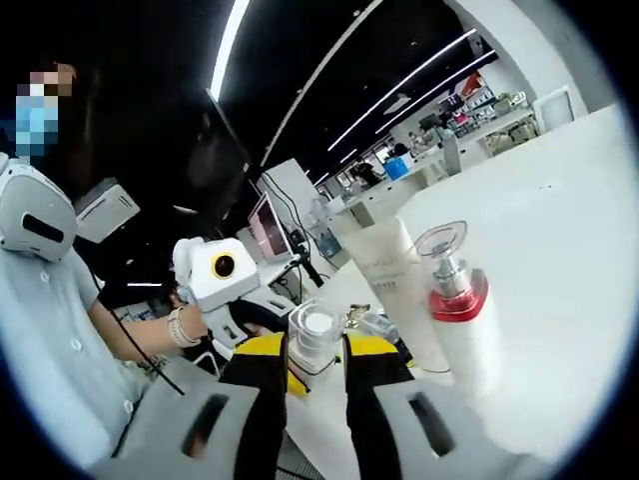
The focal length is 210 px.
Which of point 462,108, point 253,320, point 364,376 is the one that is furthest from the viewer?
point 462,108

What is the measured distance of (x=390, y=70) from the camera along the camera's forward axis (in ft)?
9.33

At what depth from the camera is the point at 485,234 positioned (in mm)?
323

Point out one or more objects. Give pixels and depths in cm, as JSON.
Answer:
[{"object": "pump bottle", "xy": [457, 315], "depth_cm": 9.6}, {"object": "white tube", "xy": [389, 285], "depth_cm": 14.6}]

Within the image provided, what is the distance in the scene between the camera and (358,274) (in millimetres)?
603

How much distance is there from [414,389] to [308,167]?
19.883ft

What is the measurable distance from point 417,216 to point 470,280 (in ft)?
2.31

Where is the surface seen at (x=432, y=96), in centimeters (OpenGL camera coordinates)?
(318.4, 392.9, -412.0)

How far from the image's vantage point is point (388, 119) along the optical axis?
5003mm

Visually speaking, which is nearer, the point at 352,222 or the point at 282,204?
the point at 352,222

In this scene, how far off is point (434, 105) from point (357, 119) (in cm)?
231.7

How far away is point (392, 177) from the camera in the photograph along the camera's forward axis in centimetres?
274.1

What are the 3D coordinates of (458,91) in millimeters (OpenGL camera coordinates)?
(3658, 3818, -3450)

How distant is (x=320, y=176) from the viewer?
602.6 centimetres

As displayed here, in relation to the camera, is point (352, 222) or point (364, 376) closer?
point (364, 376)

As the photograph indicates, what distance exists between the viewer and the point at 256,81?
2012mm

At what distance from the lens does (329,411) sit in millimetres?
206

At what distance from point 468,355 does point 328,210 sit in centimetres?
402.3
